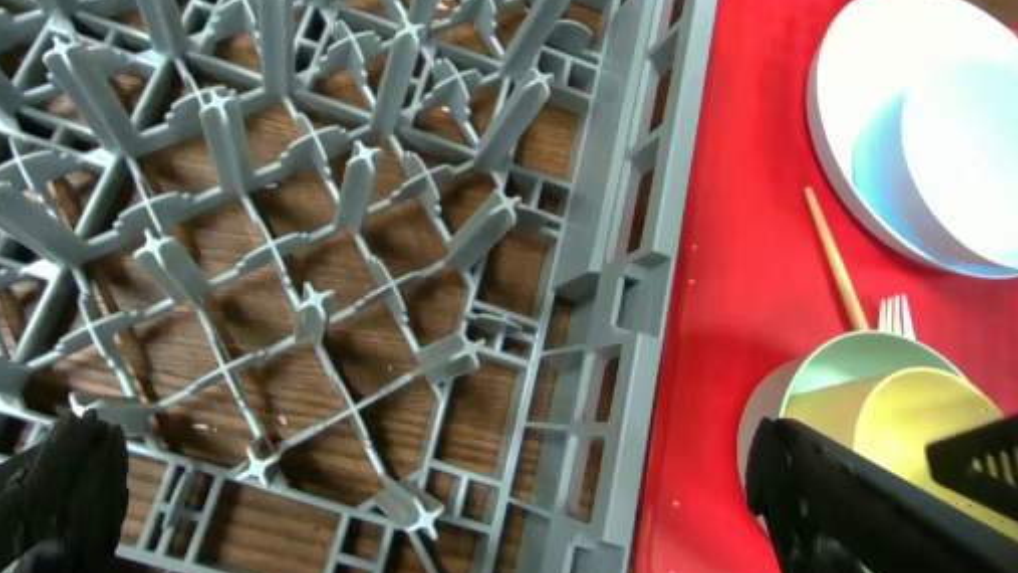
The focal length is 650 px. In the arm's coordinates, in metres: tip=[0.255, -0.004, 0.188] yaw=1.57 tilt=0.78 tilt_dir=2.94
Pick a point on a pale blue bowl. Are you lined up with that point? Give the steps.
Pale blue bowl: at (994, 163)
Going straight down, the gripper lands at: (351, 439)
Error right in the image ≈ 0.351 m
Error up in the image ≈ 0.149 m
Image right, in the arm's axes = (cos(yaw), sin(yaw)) = (cos(1.57), sin(1.57)) = (0.001, 1.000)
Image up, in the arm's axes = (-sin(yaw), cos(yaw)) = (-1.000, 0.001)
Move = error right * image right + error up * image up = 0.351 * (0.001, 1.000) + 0.149 * (-1.000, 0.001) = (-0.149, 0.351) m
New position = tip + move = (0.255, -0.004) + (-0.149, 0.351) = (0.106, 0.347) m
Distance to move = sqrt((-0.149)^2 + 0.351^2) = 0.381 m
Lined up (within 0.02 m)? 0.381 >= 0.02, so no
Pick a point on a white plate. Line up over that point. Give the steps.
White plate: at (846, 73)
Going straight down, the gripper lands at: (351, 439)
Error right in the image ≈ 0.280 m
Error up in the image ≈ 0.207 m
Image right, in the arm's axes = (cos(yaw), sin(yaw)) = (cos(1.57), sin(1.57)) = (0.001, 1.000)
Image up, in the arm's axes = (-sin(yaw), cos(yaw)) = (-1.000, 0.001)
Move = error right * image right + error up * image up = 0.280 * (0.001, 1.000) + 0.207 * (-1.000, 0.001) = (-0.207, 0.280) m
New position = tip + move = (0.255, -0.004) + (-0.207, 0.280) = (0.048, 0.276) m
Distance to move = sqrt((-0.207)^2 + 0.280^2) = 0.348 m
Lined up before the move (within 0.02 m)? 0.348 >= 0.02, so no
